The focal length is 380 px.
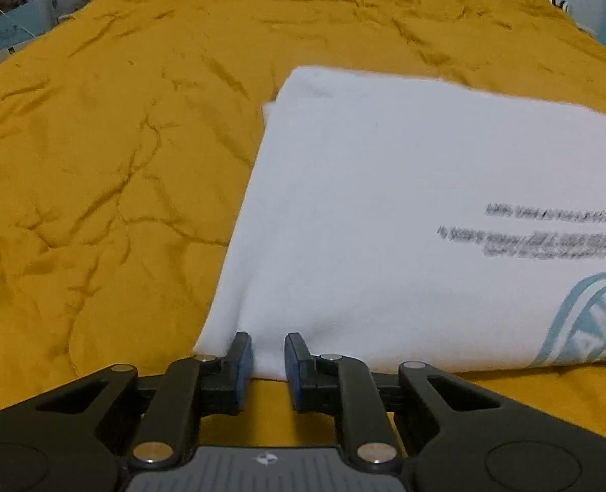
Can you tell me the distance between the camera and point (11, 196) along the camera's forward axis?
260 mm

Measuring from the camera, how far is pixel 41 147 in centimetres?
31.4

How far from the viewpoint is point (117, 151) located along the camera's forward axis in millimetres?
302

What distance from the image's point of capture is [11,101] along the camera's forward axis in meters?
0.40

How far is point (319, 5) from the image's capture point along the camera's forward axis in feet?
2.33

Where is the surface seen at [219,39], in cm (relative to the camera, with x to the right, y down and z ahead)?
(-12.6, -33.0, 52.8)

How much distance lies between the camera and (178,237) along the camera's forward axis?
0.754 ft

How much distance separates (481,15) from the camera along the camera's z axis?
2.399 ft

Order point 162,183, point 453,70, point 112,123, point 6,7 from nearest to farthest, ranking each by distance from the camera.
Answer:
point 162,183, point 112,123, point 453,70, point 6,7

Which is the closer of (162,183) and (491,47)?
(162,183)

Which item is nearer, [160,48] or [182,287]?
[182,287]

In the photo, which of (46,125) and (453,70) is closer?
(46,125)

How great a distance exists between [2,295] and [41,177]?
144 millimetres

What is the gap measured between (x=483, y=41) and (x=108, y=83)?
61.4cm

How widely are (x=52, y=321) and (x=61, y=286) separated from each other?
2.8 cm

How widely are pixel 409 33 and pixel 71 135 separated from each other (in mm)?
529

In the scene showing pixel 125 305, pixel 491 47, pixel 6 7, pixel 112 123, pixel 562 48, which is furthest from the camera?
pixel 6 7

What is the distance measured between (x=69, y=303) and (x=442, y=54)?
55.2 cm

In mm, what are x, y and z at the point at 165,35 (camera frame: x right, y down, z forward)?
(-237, -380, 571)

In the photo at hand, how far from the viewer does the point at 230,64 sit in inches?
17.24

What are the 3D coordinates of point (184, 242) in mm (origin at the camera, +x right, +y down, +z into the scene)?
(-74, -2, 227)

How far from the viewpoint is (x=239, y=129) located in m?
0.33

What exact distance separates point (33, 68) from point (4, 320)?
1.865 feet
